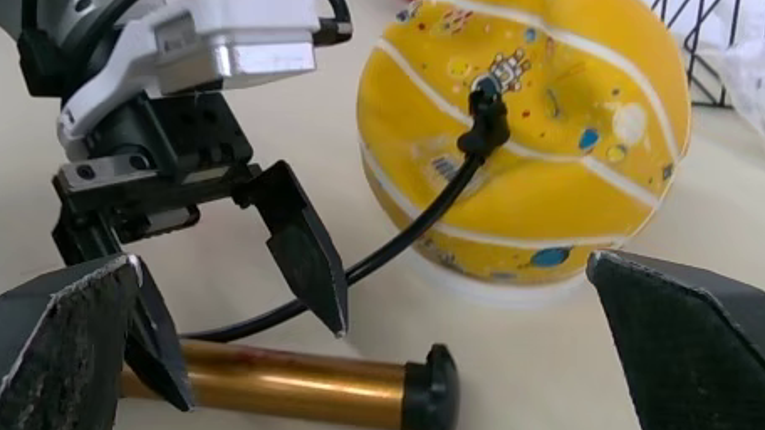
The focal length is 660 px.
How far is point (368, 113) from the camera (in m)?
0.356
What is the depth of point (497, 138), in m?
0.324
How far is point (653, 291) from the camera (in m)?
0.086
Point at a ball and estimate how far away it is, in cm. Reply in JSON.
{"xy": [541, 111], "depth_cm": 32.6}
